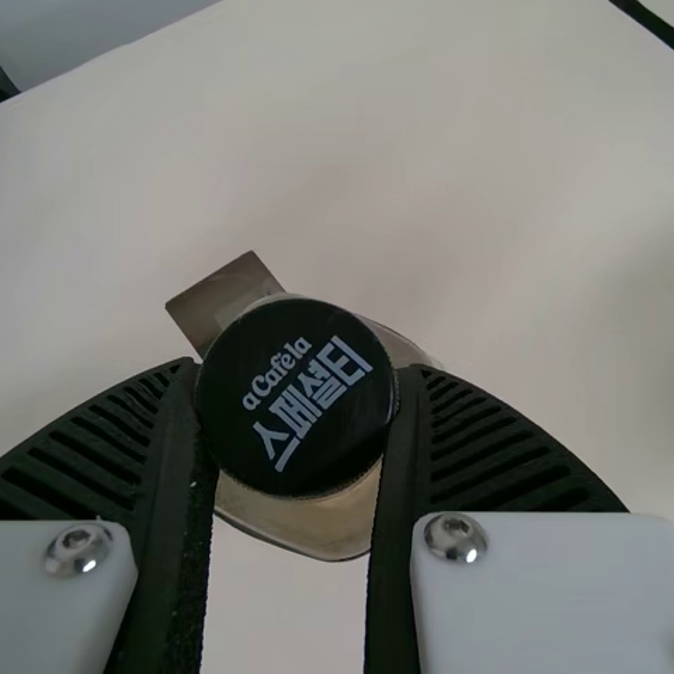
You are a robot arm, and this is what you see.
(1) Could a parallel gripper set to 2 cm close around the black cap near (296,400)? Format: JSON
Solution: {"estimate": false}
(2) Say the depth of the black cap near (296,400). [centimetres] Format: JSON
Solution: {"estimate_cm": 10.4}
